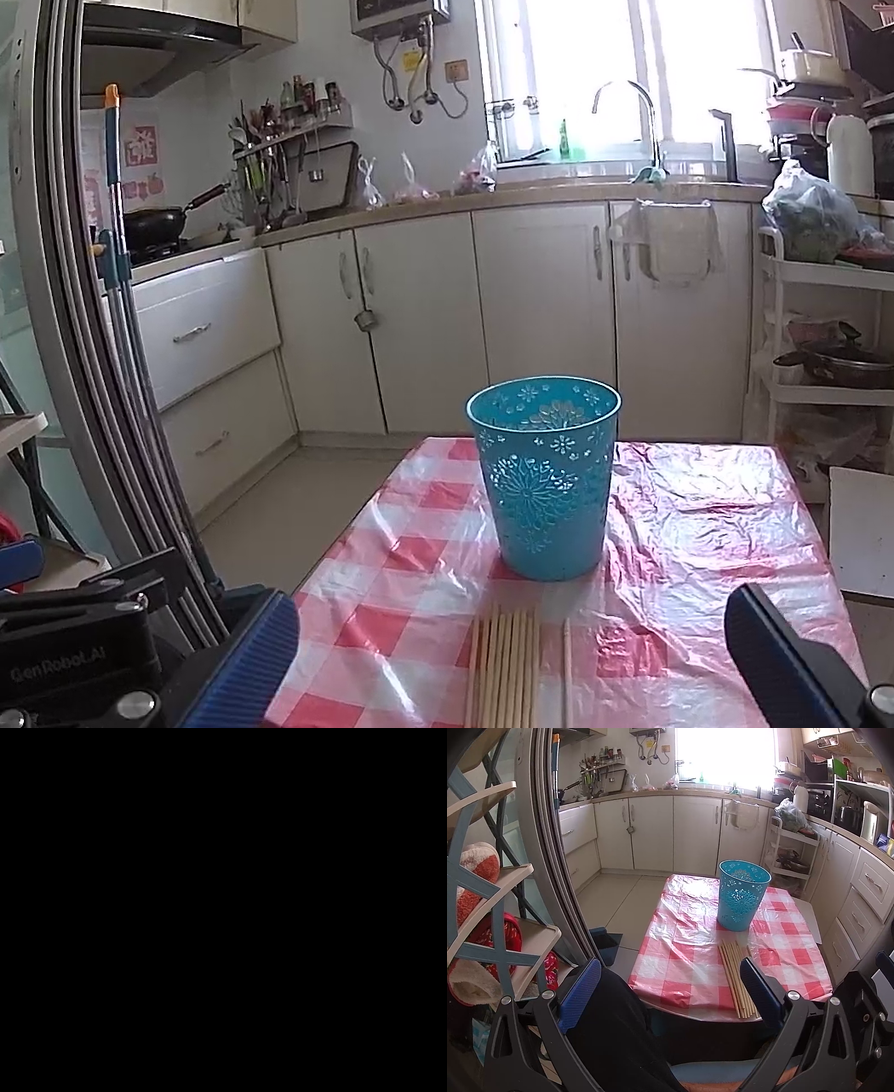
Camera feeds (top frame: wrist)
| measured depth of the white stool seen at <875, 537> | 57 centimetres |
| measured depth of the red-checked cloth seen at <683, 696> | 28 centimetres |
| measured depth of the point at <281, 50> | 194 centimetres |
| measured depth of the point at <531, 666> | 34 centimetres |
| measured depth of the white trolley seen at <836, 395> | 94 centimetres |
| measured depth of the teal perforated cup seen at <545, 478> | 40 centimetres |
